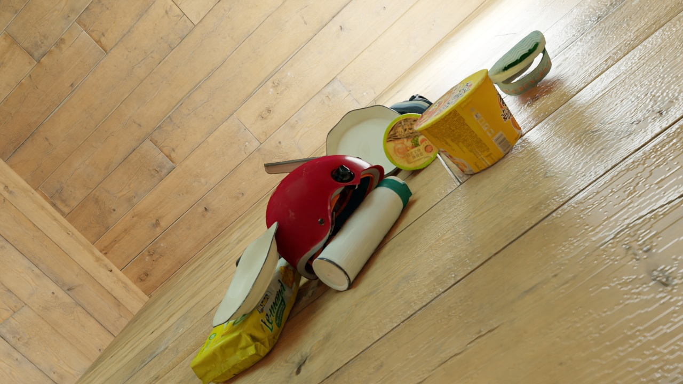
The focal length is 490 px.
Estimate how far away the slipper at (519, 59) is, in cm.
88.3
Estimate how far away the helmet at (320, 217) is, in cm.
87.3
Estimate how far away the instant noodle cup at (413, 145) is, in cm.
101.6
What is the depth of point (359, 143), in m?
1.125
